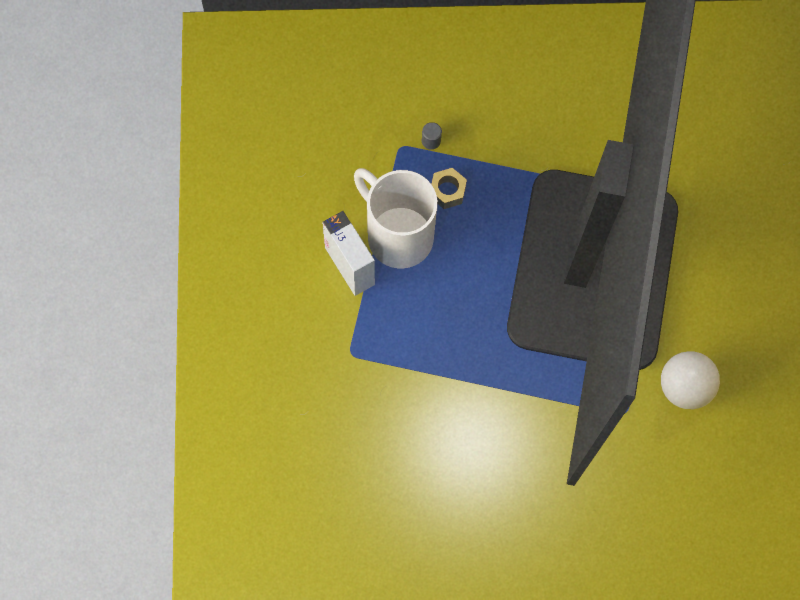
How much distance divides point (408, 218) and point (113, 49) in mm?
1197

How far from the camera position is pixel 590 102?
1.686 meters

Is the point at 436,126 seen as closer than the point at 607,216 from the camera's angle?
No

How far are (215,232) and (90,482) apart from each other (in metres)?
0.896

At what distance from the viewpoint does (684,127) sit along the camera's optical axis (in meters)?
1.678

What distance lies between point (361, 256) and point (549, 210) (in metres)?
0.242

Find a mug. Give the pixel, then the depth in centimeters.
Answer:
(400,213), 163.2 centimeters

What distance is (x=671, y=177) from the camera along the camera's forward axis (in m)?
1.658

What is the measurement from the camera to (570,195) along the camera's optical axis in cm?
163.6

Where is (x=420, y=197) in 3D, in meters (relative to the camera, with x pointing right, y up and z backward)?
(0.023, 0.114, -1.585)

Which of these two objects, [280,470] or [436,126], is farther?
[436,126]

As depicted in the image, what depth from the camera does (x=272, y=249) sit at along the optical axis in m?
1.623

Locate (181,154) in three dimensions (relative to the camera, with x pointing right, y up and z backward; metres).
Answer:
(-0.255, 0.170, -1.658)

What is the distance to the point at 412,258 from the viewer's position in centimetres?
159.1

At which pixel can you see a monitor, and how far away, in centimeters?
(628, 233), 126.3 centimeters

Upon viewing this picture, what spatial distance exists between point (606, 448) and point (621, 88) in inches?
17.26

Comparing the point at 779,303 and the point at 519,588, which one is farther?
the point at 779,303

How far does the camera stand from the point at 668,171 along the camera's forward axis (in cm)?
111.7

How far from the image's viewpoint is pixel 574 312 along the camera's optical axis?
159.2 centimetres
